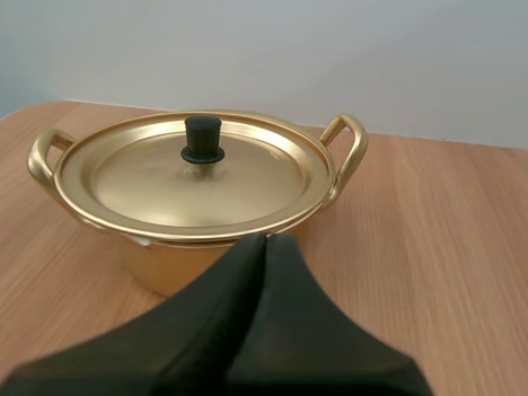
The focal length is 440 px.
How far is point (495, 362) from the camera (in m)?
0.257
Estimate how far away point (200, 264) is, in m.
0.250
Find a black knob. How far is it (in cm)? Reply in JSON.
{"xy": [202, 139], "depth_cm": 27.9}
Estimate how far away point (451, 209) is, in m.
0.388
